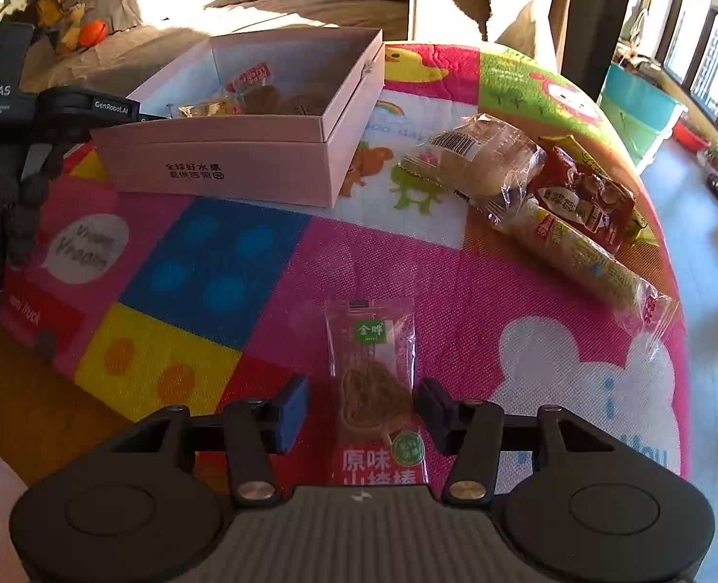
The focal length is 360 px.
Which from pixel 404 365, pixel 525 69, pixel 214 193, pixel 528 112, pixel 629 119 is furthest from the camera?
pixel 629 119

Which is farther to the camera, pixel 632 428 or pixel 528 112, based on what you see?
pixel 528 112

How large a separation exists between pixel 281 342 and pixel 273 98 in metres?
0.228

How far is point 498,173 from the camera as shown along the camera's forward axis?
20.2 cm

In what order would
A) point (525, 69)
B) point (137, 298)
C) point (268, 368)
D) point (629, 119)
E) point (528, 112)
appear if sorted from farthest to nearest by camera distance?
point (629, 119) > point (525, 69) > point (528, 112) > point (137, 298) > point (268, 368)

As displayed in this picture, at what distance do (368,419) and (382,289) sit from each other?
0.085 metres

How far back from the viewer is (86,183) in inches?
10.43

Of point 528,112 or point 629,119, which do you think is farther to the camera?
point 629,119

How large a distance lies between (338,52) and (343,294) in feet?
0.883

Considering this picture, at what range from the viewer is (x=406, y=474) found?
12.0 cm

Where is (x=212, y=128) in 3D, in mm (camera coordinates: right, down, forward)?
(-90, -101, 192)

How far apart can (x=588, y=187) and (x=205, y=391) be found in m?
0.285

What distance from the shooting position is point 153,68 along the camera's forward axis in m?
0.761

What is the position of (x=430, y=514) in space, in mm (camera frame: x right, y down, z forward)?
(12, 36, 49)

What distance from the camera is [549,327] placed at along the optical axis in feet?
0.596

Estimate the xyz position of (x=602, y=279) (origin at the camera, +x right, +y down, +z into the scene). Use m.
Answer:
(0.140, -0.008, 0.174)

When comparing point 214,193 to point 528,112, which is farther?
point 528,112

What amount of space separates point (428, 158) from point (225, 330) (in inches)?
6.85

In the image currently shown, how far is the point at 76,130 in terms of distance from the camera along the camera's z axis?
18.2 cm

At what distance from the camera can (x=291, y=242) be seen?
21.8 cm

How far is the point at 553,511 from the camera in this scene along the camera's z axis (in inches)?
1.77

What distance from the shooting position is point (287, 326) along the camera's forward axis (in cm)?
18.5

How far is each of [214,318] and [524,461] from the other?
0.175 metres
